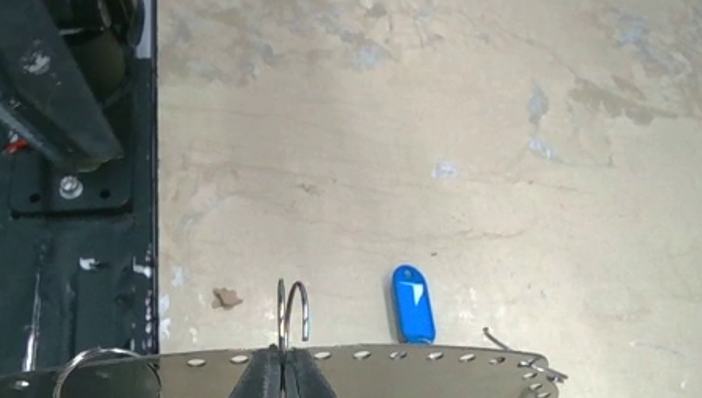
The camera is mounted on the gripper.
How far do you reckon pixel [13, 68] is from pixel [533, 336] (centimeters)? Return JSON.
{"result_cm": 31.2}
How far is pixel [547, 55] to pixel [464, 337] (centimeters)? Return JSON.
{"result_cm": 24.2}
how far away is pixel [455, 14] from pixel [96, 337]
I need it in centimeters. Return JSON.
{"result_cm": 35.2}
